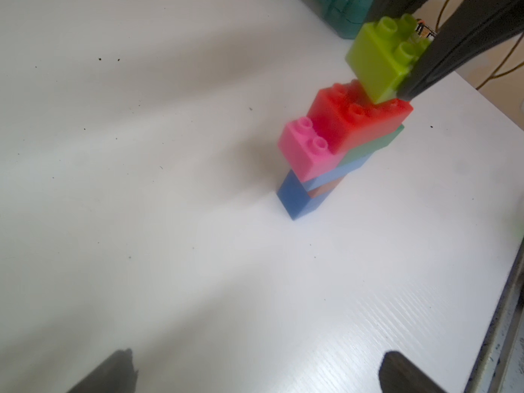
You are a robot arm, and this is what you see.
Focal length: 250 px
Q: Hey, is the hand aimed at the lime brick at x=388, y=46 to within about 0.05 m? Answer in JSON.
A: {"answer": false}
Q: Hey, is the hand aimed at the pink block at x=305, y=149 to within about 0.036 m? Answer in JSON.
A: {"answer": false}
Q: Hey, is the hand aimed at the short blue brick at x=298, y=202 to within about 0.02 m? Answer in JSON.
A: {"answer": false}
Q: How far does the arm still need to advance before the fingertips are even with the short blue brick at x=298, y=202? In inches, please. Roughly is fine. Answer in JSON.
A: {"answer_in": 6}
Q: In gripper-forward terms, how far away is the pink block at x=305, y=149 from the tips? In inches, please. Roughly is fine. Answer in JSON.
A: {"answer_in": 4}
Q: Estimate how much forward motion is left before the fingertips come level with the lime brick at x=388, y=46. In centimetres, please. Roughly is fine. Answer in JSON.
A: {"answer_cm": 9}
